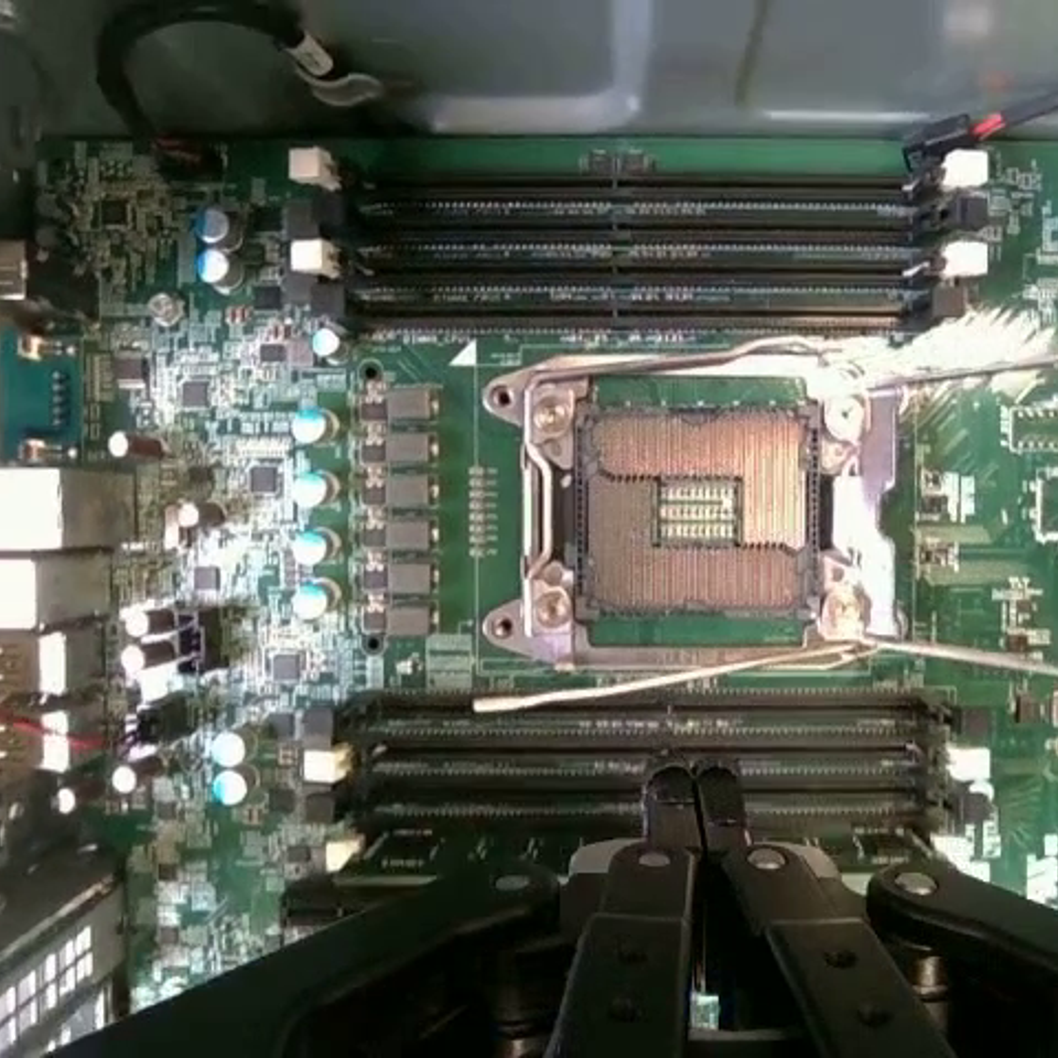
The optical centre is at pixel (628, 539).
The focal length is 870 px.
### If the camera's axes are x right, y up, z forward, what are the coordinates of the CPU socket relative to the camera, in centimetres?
(1.4, 0.6, 21.1)

